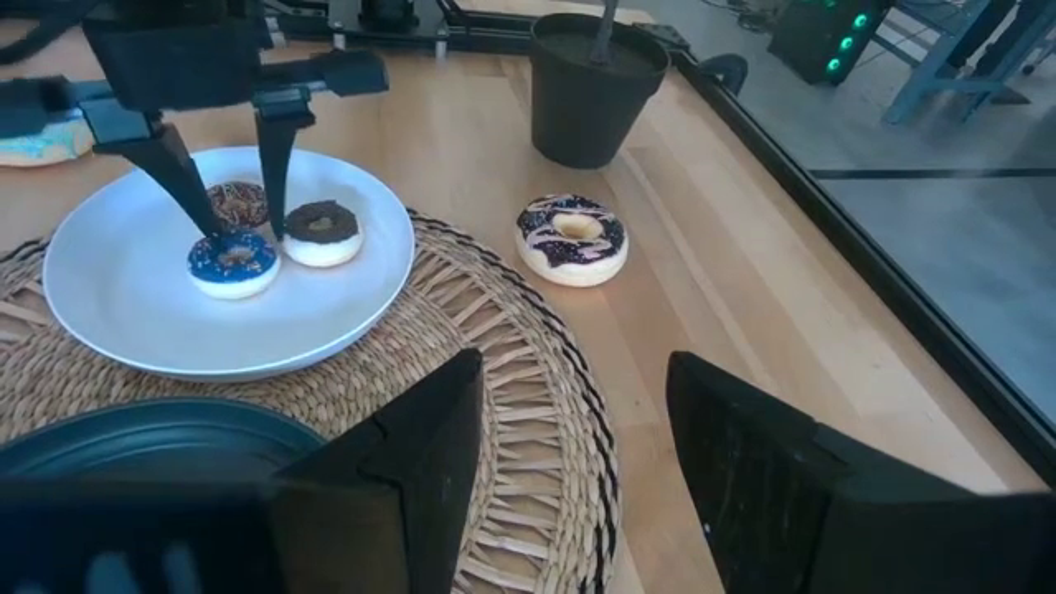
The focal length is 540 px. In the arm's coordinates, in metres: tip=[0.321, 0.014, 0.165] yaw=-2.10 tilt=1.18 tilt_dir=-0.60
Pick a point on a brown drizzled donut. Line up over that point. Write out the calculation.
Brown drizzled donut: pixel (320, 221)
Spot straight below the gripper: below the image
Gap right in the image ≈ -0.123 m
Gap up in the image ≈ 0.215 m
Image right, in the arm's axes = (cos(yaw), sin(yaw)) = (cos(-2.10), sin(-2.10)) = (-0.505, -0.863)
Image up, in the arm's axes = (-sin(yaw), cos(yaw)) = (0.863, -0.505)
Move = gap right × image right + gap up × image up = -0.123 × (-0.505, -0.863) + 0.215 × (0.863, -0.505) = (0.248, -0.002) m
Goal = tip + move = (0.321, 0.014) + (0.248, -0.002) = (0.569, 0.012) m
Distance to move = √(0.248² + (-0.002)²) = 0.248 m
Lined up before moving (within 0.02 m)? 0.248 ≥ 0.02, so no
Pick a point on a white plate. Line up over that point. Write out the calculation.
White plate: pixel (126, 302)
Spot straight below the gripper: below the image
Gap right in the image ≈ -0.214 m
Gap up in the image ≈ 0.147 m
Image right, in the arm's axes = (cos(yaw), sin(yaw)) = (cos(-2.10), sin(-2.10)) = (-0.505, -0.863)
Image up, in the arm's axes = (-sin(yaw), cos(yaw)) = (0.863, -0.505)
Move = gap right × image right + gap up × image up = -0.214 × (-0.505, -0.863) + 0.147 × (0.863, -0.505) = (0.235, 0.110) m
Goal = tip + move = (0.321, 0.014) + (0.235, 0.110) = (0.556, 0.124) m
Distance to move = √(0.235² + 0.110²) = 0.259 m
Lined up before moving (within 0.02 m)? 0.259 ≥ 0.02, so no
